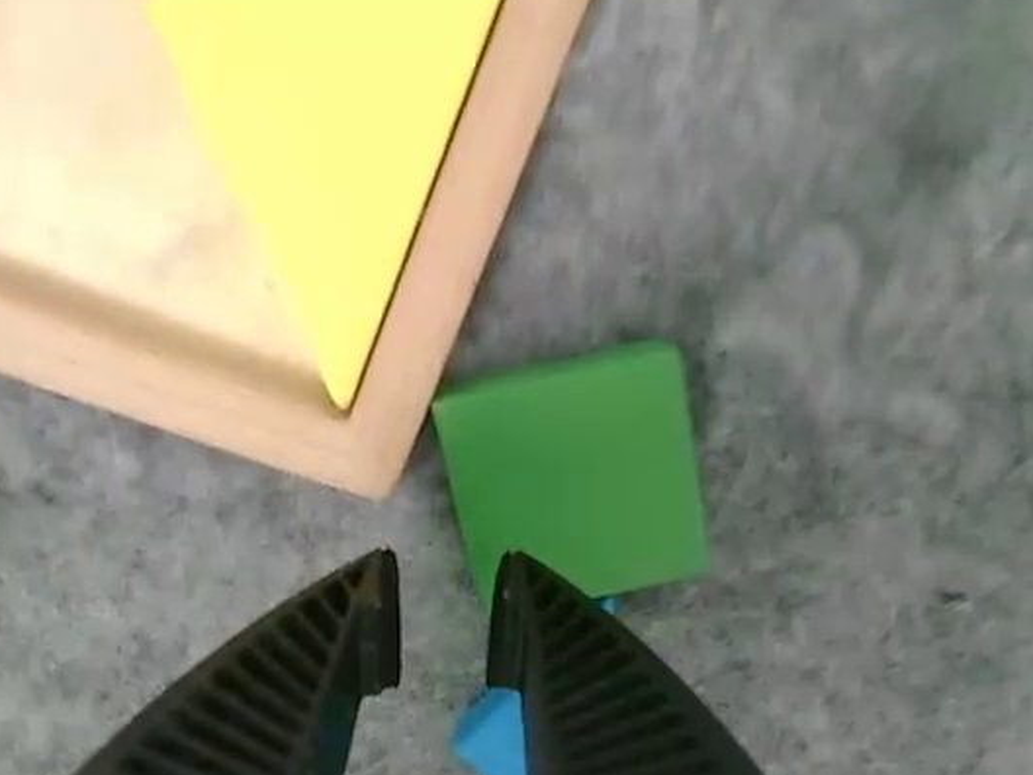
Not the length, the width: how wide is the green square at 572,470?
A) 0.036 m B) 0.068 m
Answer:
A
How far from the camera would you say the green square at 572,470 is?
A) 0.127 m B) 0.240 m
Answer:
A
